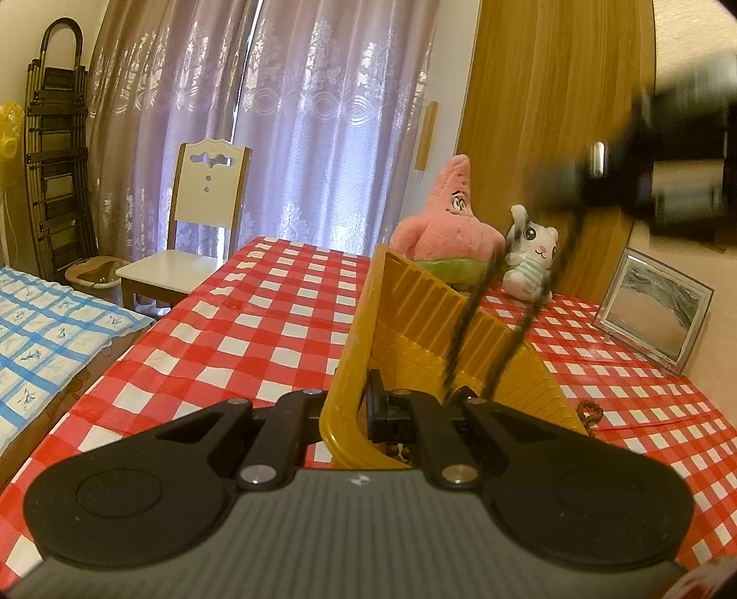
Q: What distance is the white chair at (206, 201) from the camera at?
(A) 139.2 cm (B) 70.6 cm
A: (A)
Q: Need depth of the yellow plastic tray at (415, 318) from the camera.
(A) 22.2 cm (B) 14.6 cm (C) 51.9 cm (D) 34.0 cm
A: (D)
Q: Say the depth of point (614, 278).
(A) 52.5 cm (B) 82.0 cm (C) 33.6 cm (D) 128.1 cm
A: (A)
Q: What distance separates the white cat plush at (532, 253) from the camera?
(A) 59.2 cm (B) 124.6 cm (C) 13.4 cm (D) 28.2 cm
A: (A)
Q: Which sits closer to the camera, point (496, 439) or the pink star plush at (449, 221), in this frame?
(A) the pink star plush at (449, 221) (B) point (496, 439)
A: (B)
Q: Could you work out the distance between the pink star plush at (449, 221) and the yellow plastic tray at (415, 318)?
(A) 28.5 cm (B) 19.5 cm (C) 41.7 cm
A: (A)
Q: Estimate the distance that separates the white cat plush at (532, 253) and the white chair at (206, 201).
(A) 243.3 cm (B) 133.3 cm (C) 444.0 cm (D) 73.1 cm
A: (B)
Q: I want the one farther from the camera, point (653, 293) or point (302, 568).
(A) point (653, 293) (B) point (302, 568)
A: (A)
